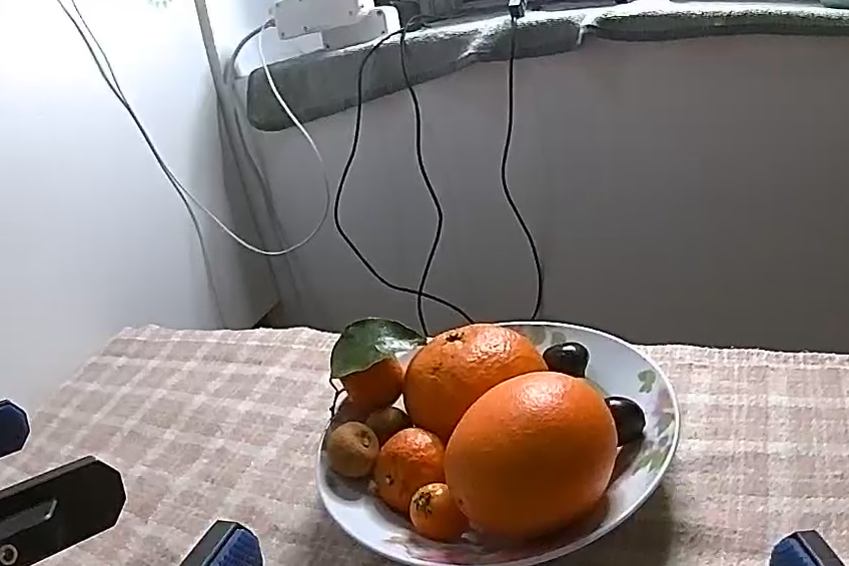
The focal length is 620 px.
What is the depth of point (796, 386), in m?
0.339
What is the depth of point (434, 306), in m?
0.762
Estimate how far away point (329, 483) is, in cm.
28.6
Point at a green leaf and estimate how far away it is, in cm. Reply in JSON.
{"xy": [364, 345], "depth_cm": 31.2}
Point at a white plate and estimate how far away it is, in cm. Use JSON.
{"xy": [620, 372], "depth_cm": 33.1}
